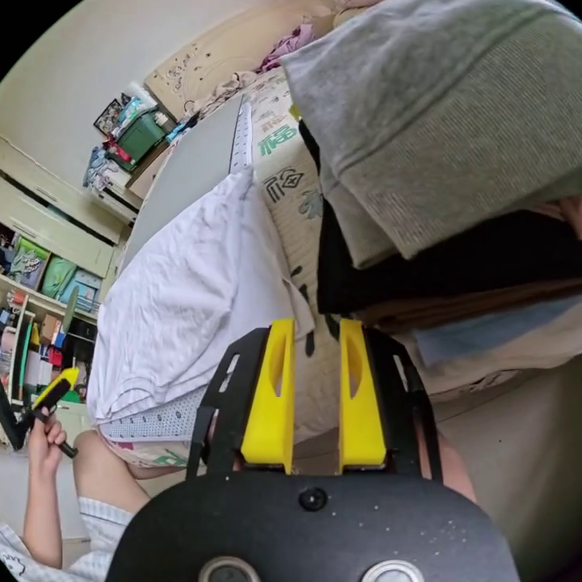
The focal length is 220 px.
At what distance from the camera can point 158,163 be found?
1.442 meters

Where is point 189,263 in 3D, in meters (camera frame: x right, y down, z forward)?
(-0.155, -0.045, 0.326)

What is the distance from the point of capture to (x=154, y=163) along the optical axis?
1.430m

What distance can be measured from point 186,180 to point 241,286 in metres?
0.511

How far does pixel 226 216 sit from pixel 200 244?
0.189 feet

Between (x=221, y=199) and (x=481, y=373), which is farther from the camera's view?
(x=221, y=199)

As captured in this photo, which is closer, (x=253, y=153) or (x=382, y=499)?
(x=382, y=499)

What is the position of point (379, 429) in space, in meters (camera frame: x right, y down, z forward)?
(0.027, 0.042, 0.057)

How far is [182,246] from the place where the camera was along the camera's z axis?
36.3 centimetres

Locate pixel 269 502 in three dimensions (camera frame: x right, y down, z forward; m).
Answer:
(-0.007, 0.048, 0.036)

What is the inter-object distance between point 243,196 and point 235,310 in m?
0.197

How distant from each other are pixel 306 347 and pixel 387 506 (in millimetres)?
173

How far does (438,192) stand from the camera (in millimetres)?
87

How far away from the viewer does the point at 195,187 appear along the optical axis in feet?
1.650

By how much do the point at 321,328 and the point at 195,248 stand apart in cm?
24.5

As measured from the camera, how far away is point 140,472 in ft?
1.266

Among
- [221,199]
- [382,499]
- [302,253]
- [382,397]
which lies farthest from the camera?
[221,199]

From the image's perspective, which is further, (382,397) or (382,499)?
(382,397)

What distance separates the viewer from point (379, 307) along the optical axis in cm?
15.7

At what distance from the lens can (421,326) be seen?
0.144 metres

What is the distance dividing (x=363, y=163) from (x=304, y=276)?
0.483 feet

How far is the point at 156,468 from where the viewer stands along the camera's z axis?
0.389 m

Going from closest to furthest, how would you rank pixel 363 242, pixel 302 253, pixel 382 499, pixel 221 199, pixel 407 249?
pixel 382 499 → pixel 407 249 → pixel 363 242 → pixel 302 253 → pixel 221 199
